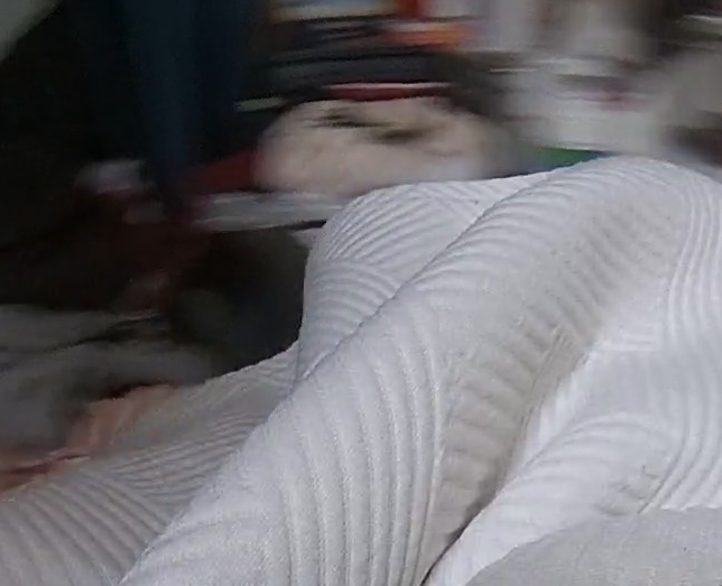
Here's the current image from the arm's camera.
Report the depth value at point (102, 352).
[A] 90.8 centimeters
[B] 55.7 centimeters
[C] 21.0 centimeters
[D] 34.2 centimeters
A
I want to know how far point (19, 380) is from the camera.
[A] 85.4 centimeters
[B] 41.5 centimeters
A
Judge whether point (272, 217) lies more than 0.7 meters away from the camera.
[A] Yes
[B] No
A
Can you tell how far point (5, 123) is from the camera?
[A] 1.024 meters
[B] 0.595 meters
A
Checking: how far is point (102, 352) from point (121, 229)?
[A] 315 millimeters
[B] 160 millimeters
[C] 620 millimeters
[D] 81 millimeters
B
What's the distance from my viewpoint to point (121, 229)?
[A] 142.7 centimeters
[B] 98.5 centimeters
B
